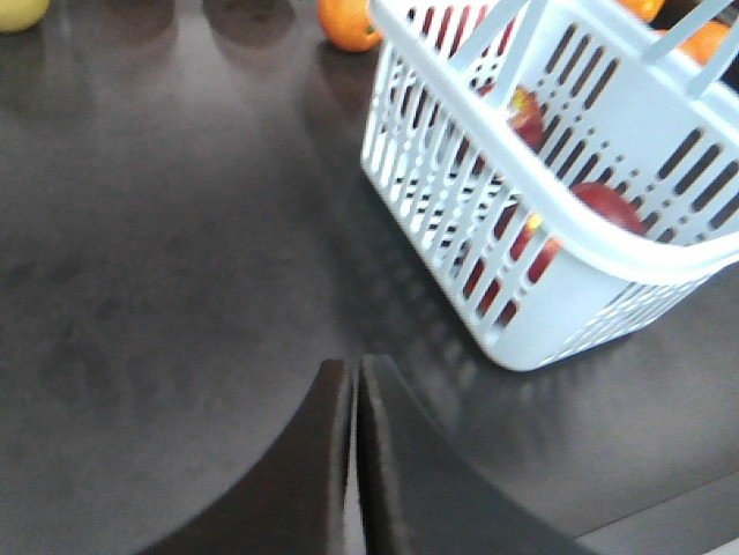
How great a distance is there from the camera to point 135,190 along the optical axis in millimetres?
409

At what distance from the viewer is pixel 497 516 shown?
0.066m

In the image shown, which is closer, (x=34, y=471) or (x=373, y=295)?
(x=34, y=471)

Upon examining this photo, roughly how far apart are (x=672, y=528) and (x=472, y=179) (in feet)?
0.736

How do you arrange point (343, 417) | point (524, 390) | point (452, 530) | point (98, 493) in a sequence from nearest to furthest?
point (452, 530) < point (343, 417) < point (98, 493) < point (524, 390)

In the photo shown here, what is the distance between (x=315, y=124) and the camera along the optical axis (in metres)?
0.499

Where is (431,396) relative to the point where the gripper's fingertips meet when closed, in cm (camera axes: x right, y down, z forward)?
(4.4, 5.7, 23.5)

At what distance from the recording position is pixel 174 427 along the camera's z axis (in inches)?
12.03

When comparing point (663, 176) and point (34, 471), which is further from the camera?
point (663, 176)

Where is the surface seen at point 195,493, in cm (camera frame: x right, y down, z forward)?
(-8.1, 11.8, 28.7)

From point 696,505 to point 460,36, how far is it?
1.190ft

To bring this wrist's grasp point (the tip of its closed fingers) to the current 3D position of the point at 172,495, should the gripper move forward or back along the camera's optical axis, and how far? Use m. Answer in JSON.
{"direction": "forward", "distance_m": 0.163}

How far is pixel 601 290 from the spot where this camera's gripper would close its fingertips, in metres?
0.206

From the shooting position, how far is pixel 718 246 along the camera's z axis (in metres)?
0.276

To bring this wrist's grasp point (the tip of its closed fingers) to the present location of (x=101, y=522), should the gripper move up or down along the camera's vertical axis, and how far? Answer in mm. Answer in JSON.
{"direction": "down", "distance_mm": 95}

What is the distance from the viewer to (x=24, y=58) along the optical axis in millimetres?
483

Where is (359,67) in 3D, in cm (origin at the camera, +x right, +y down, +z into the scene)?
(0.0, -18.5, 57.2)

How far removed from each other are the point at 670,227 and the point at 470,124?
215mm

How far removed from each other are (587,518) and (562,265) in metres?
0.143

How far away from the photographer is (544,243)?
302 mm

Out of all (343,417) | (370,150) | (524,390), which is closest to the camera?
(343,417)

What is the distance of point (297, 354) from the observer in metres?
0.350

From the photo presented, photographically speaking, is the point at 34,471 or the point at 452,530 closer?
the point at 452,530

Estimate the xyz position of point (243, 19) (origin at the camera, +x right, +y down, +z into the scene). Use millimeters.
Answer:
(-118, -239, 586)

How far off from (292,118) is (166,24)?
174mm

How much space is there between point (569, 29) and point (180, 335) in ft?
1.242

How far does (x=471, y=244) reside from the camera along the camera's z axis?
0.353 metres
